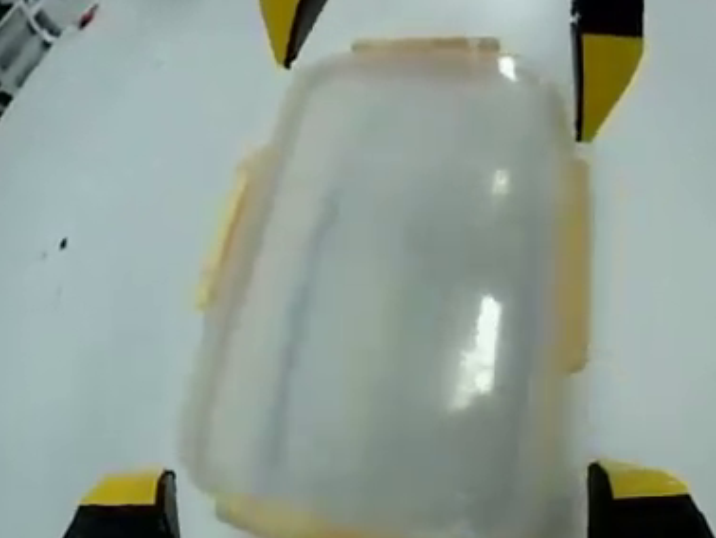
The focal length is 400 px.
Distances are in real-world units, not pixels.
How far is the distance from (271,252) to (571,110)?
0.625 ft

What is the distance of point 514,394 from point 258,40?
336mm

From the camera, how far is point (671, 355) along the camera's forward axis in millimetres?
138

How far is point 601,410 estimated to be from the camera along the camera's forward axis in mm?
140

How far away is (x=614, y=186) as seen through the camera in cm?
17.6

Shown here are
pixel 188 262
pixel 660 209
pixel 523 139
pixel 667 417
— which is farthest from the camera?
pixel 188 262

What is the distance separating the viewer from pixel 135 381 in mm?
205

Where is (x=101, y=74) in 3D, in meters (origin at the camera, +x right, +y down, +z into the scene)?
(-0.338, -0.255, 0.403)

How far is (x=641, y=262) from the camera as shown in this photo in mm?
158

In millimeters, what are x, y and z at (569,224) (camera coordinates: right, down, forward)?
(102, -23, 175)

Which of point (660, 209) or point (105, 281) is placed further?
point (105, 281)

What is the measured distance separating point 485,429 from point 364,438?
5.2cm

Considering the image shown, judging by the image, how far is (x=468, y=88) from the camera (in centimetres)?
22.5

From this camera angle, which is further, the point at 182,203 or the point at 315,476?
the point at 182,203

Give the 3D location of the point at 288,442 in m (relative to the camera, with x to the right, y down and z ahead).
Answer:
(-0.032, 0.079, 0.170)

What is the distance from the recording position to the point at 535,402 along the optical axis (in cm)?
15.0

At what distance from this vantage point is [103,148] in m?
0.316

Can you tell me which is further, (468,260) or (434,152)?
(434,152)

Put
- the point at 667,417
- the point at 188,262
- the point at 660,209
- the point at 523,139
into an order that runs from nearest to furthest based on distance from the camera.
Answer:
the point at 667,417 → the point at 660,209 → the point at 523,139 → the point at 188,262

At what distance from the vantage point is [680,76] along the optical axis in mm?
192

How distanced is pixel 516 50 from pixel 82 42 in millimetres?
736

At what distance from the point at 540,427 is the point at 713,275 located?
0.121 metres

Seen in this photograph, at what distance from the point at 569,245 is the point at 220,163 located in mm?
215
